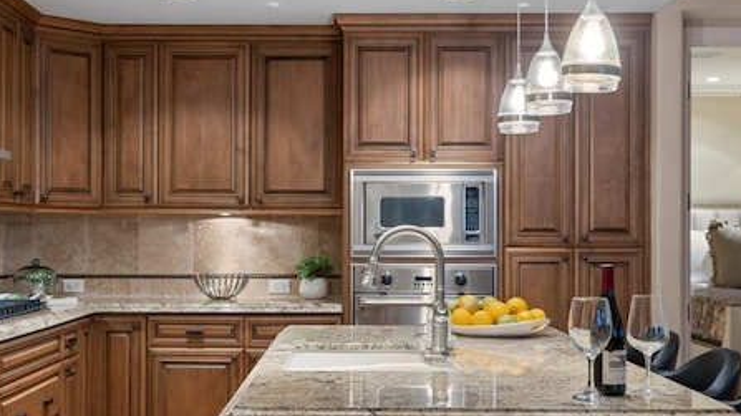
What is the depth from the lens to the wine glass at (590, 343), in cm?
197.1
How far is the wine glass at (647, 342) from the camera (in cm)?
206.8
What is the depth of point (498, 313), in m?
3.12
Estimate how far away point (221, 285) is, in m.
5.37
